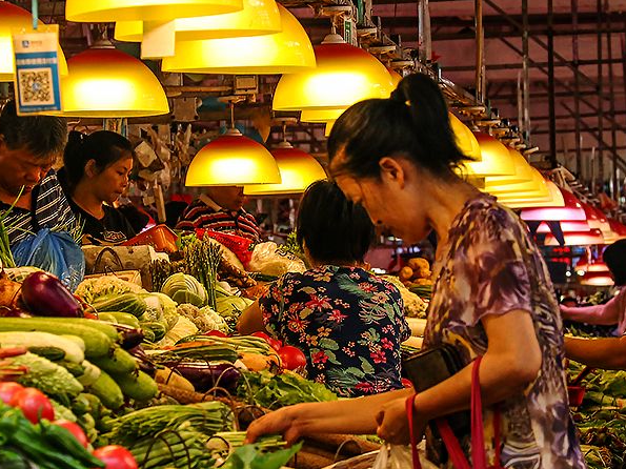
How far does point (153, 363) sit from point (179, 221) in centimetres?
561

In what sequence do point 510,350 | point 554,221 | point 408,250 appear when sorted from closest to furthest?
point 510,350, point 554,221, point 408,250

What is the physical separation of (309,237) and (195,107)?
501 centimetres

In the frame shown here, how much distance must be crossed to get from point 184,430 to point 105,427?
0.63 feet

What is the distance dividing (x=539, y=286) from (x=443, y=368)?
0.29 meters

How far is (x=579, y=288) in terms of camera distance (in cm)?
2070

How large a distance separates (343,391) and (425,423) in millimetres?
1377

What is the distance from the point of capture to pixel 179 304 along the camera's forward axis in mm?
5922

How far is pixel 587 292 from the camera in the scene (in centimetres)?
2221

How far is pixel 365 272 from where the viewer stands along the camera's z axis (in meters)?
4.58

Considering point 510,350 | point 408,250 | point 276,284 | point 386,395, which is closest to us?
point 510,350

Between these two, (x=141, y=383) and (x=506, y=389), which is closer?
(x=506, y=389)

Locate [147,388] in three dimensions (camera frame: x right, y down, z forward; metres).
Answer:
(-0.44, 0.41, 3.64)

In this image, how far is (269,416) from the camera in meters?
3.44

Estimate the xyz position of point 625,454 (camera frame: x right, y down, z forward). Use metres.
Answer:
(1.45, 1.02, 6.28)

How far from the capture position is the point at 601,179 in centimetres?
1922

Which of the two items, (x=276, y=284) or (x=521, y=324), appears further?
(x=276, y=284)

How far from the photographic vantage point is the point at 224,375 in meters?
4.04

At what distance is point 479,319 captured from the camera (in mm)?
3017

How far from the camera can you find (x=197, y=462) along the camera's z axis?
10.5ft

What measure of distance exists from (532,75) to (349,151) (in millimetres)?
17048

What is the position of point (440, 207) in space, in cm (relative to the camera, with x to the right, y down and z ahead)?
(30, -6, 320)

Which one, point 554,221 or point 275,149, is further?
point 554,221
